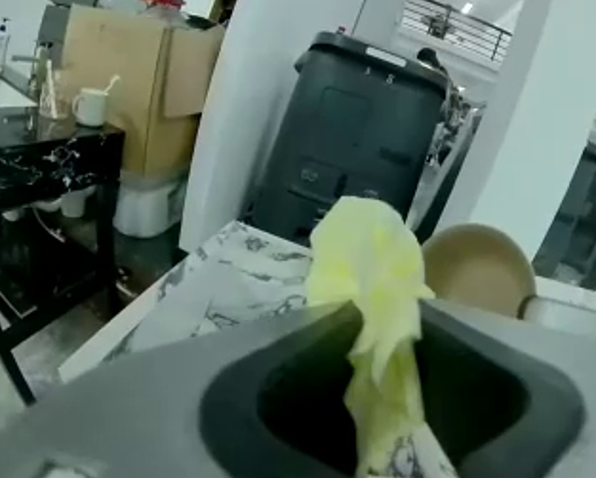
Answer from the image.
Please report the distance between the lens and pixel x=564, y=99. Spell it out.
Answer: thirty-nine centimetres
How far does the point located at x=480, y=271 lie from the point of view of this shot? Spell it out.
Answer: twenty centimetres
Camera distance of pixel x=398, y=311? Spell it out.
Answer: nine centimetres
From the camera, how far is pixel x=564, y=315? Spell it out.
Answer: twelve centimetres
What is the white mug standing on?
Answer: A black marble-patterned table
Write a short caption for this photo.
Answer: Gripper view of a cluttered indoor workspace
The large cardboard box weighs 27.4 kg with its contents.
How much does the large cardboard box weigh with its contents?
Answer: 27.4 kg
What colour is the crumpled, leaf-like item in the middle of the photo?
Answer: Pale yellow-green
